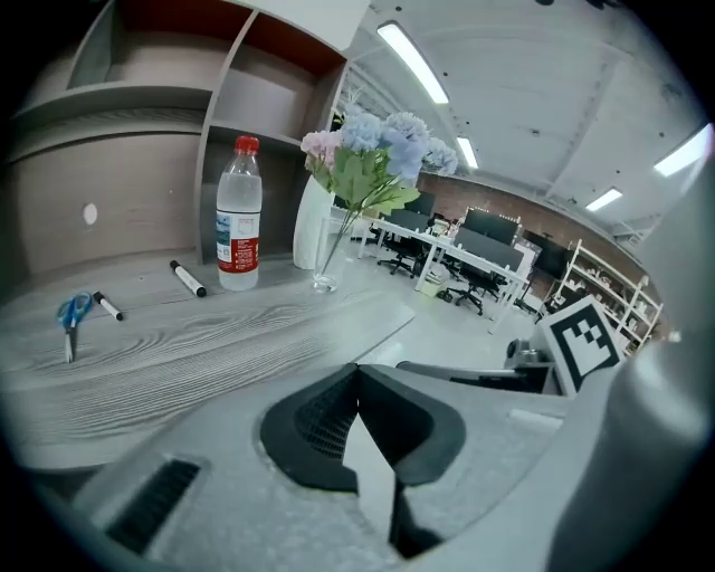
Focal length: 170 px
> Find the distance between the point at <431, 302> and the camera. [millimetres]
2145 mm.
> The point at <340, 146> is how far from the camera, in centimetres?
It's roughly 16.8 cm from the lens.
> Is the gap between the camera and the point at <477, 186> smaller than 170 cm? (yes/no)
No
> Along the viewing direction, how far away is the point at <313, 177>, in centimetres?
The camera is 30.3 cm from the point at <313, 177>.
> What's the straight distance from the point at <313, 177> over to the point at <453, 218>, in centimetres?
It comes to 519.2 cm.
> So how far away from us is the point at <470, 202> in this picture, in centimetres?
Roughly 393.3 cm from the viewpoint.
